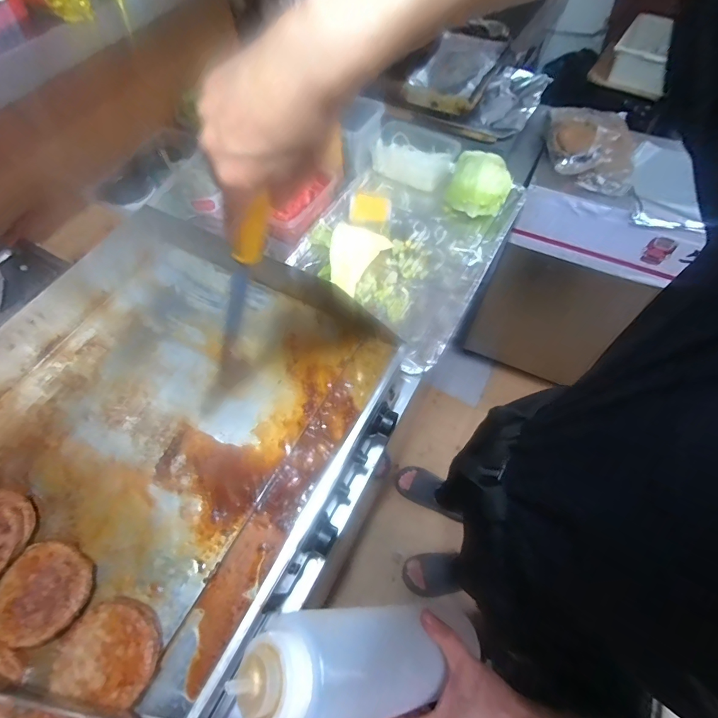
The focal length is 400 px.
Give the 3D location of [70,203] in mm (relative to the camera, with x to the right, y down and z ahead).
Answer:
(-577, -312, 792)

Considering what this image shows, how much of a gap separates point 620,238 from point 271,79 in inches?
39.35

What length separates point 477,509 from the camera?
47.8 centimetres

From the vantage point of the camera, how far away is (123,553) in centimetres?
46.0

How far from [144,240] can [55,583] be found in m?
0.518

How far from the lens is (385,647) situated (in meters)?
0.332

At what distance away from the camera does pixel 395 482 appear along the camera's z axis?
1328 millimetres

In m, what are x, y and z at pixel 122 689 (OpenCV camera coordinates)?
(-0.224, 0.313, 0.375)

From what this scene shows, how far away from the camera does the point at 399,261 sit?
853mm

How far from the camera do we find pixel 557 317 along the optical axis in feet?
4.327

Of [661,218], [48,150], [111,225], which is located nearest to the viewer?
[111,225]

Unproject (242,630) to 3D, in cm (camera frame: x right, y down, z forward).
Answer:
(-12.1, 28.2, 41.2)

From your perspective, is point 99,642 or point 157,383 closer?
point 99,642

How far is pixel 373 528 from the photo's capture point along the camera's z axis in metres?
1.255

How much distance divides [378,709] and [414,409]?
1.178 metres

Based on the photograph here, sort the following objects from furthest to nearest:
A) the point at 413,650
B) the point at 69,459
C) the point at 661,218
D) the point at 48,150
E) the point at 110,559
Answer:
the point at 661,218 > the point at 48,150 > the point at 69,459 > the point at 110,559 > the point at 413,650

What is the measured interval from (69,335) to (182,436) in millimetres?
263

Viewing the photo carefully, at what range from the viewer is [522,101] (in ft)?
3.384

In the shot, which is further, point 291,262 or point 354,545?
point 354,545

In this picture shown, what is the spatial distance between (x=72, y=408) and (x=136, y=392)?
0.086 meters

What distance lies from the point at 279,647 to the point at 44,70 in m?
0.938

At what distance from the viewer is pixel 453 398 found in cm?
152.2

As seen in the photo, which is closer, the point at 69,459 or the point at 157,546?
the point at 157,546
